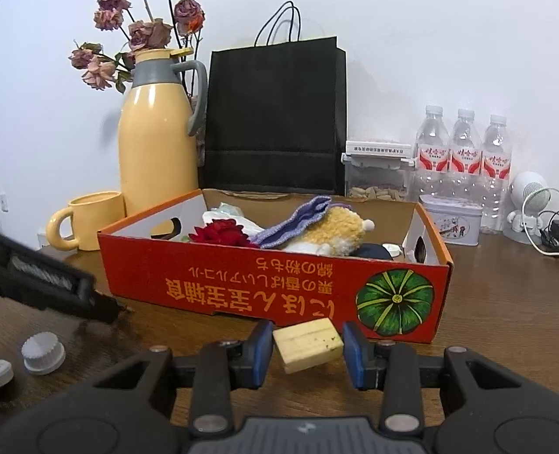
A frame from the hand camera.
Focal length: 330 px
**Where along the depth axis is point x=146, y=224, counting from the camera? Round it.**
~37cm

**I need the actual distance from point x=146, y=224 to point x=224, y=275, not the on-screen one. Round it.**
~17cm

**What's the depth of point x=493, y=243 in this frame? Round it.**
~47cm

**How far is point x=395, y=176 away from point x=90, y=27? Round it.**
~101cm

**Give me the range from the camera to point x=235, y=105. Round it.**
~57cm

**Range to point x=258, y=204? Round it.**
~48cm

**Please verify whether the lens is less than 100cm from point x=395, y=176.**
Yep

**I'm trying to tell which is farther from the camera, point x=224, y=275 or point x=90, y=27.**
Point x=90, y=27

